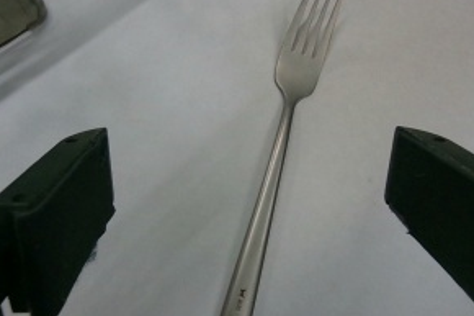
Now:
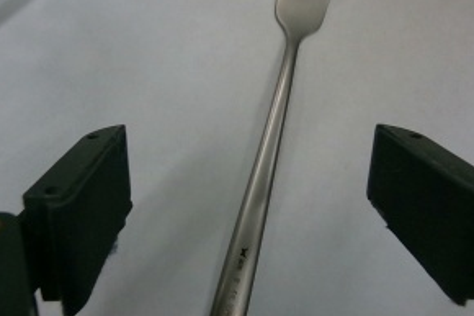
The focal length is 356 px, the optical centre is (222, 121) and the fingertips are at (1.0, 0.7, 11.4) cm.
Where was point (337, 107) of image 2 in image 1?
[329, 162]
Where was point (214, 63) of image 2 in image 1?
[220, 119]
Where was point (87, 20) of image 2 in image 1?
[111, 76]
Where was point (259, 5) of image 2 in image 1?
[260, 71]
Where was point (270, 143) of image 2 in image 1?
[268, 192]
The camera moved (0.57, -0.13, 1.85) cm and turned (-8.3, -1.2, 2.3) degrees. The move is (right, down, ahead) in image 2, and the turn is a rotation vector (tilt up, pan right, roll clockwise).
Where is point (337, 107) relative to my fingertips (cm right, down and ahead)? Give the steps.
In image 1: (329, 162)
Lens distortion: small
With the camera's turn undone = (329, 162) rotated by (8.3, 1.2, -2.3) degrees = (337, 106)
Disparity in y = 106 - 107 = -1 px, too small to triangulate
Estimated depth ~ 15.4 cm
Right of the camera = (x - centre x) * depth / focal length = (337 - 222) * 15.4 / 356 = 5.0 cm
Down from the camera = (y - centre y) * depth / focal length = (107 - 121) * 15.4 / 356 = -0.6 cm
Offset = (right, down, depth) - fingertips = (5.0, -0.6, 15.4) - (1.0, 0.7, 11.4) = (4.0, -1.3, 4.0) cm
Between the fingers? no
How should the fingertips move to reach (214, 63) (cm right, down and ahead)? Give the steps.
In image 1: (220, 119)
Lens distortion: small
With the camera's turn undone = (220, 119) rotated by (8.3, 1.2, -2.3) degrees = (226, 67)
Disparity in x = 226 - 214 = 12 px
Pixels from centre = 226 - 222 = 4 px
Depth = (focal length * move right - pixels from centre * move ahead) / disparity = (356 * 0.57 - 4 * 1.85) / 12 = (202.92 - 7.4) / 12 = 195.52 / 12 = 16.3 cm
Right of the camera = (x - centre x) * depth / focal length = (214 - 222) * 16.3 / 356 = -0.4 cm
Down from the camera = (y - centre y) * depth / focal length = (63 - 121) * 16.3 / 356 = -2.7 cm
Offset = (right, down, depth) - fingertips = (-0.4, -2.7, 16.3) - (1.0, 0.7, 11.4) = (-1.4, -3.4, 4.9) cm
Between the fingers? no
